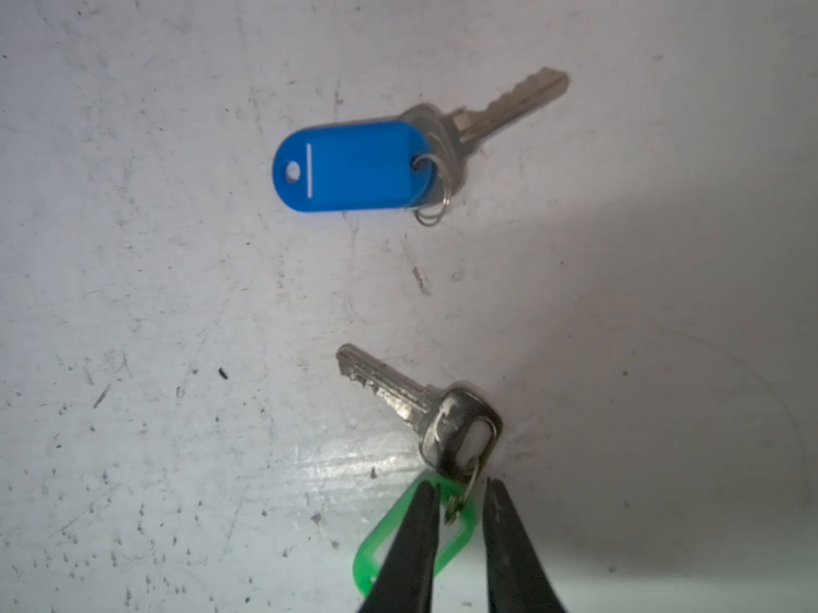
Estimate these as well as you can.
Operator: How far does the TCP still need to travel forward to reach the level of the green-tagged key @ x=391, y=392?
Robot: 0.020 m
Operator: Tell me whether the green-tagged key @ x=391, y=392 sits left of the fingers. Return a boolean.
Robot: true
